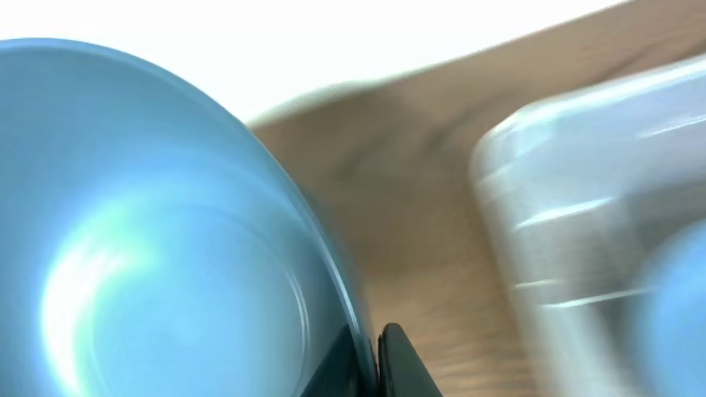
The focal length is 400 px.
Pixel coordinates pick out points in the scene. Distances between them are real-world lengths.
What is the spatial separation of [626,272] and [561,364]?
0.082 m

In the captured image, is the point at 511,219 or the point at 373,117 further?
the point at 373,117

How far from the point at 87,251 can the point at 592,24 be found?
1.419ft

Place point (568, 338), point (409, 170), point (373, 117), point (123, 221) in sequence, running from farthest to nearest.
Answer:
point (373, 117) > point (409, 170) > point (568, 338) > point (123, 221)

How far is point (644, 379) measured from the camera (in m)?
0.249

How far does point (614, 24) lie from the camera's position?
0.359 m

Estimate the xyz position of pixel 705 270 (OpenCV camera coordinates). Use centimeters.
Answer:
(24.0, 4.9, 25.8)

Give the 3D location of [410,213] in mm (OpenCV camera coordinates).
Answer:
(51, 13, 346)

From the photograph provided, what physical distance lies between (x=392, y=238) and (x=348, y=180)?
0.244 feet

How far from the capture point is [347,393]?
0.207 feet

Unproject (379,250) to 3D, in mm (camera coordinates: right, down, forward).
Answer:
(23, 45, 342)

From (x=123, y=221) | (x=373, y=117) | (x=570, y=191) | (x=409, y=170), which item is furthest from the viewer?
(x=373, y=117)

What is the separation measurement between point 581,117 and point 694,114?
80 mm

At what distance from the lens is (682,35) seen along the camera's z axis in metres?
0.335

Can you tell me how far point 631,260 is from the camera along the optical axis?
0.277 meters

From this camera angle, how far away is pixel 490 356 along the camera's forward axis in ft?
0.928

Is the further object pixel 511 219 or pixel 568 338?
pixel 511 219

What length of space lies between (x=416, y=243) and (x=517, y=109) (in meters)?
0.153

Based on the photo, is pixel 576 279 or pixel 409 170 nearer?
pixel 576 279

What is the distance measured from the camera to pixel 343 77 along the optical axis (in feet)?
1.294

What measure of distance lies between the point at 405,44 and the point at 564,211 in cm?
20.3

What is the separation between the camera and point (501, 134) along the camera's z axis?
34.9cm

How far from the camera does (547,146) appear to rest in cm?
33.1
